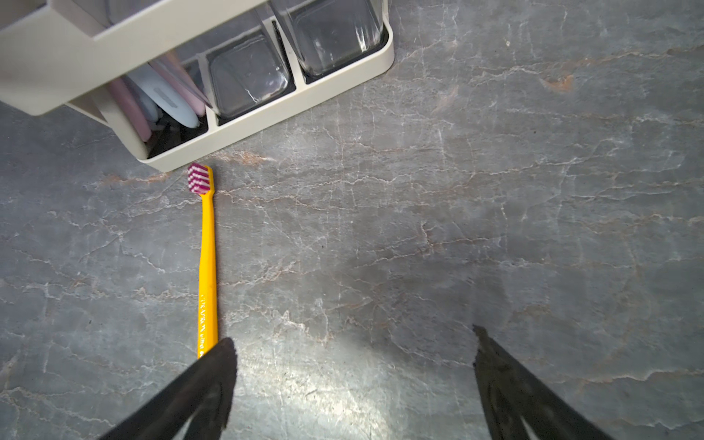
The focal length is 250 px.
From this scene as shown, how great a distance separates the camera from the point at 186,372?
0.251 feet

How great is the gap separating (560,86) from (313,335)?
0.779ft

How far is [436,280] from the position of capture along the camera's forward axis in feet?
0.532

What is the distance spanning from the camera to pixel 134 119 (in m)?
0.190

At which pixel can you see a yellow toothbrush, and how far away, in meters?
(208, 266), 0.185 meters

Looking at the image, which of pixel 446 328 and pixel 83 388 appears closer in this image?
pixel 446 328

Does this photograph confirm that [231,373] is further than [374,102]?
No

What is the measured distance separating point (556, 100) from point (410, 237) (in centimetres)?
13.7

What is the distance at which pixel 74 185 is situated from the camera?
23.6 cm

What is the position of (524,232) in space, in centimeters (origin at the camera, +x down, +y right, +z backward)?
(1.1, 11.0, -15.9)

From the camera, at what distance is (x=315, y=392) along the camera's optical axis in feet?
0.527

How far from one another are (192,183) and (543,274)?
253 millimetres

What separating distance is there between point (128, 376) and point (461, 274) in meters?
0.253

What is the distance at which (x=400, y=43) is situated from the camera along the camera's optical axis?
0.205 m

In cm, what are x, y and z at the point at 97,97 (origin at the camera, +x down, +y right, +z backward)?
(-7.5, -17.9, -17.2)

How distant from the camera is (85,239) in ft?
0.721

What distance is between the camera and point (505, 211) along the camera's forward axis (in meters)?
0.164

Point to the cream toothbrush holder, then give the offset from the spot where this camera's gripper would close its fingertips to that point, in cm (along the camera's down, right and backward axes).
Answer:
(266, 114), offset (-12.5, -7.1, -10.3)

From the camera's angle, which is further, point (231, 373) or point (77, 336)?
point (77, 336)
